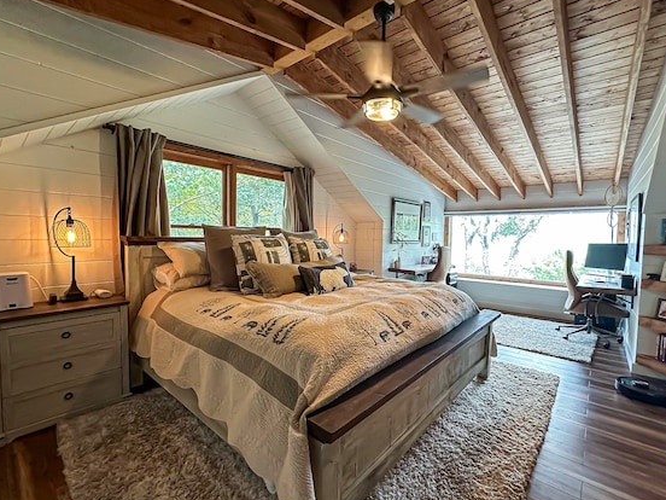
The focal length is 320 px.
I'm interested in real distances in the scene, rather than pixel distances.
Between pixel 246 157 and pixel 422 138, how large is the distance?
89.4 inches

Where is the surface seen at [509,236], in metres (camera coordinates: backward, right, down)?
(-6.07, 3.43, -0.27)

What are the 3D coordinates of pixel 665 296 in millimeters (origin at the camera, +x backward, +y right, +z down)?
(-2863, 3066, 429)

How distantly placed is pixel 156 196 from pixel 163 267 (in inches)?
26.0

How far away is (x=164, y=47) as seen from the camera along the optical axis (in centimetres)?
233

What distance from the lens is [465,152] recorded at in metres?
4.40

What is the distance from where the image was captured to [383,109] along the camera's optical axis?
6.58ft

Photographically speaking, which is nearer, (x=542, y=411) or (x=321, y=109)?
(x=542, y=411)

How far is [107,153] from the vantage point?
269 cm

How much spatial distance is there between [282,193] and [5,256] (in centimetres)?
267

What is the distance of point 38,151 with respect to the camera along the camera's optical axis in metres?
2.37

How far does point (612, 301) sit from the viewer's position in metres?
3.76

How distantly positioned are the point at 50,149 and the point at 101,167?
0.33 metres

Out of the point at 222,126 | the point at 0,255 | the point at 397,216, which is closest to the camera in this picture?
the point at 0,255

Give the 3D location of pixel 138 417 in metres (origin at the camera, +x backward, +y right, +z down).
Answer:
(-2.17, -1.33, 1.15)

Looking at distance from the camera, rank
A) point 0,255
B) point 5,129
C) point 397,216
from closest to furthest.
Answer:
1. point 5,129
2. point 0,255
3. point 397,216

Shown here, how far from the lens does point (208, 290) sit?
252cm

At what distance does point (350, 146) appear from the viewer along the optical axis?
4.14 metres

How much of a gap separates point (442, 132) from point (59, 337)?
4.18 meters

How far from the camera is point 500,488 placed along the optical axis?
1604 millimetres

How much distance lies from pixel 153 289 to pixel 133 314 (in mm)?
250

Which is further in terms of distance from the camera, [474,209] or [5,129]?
[474,209]

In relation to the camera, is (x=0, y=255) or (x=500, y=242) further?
(x=500, y=242)
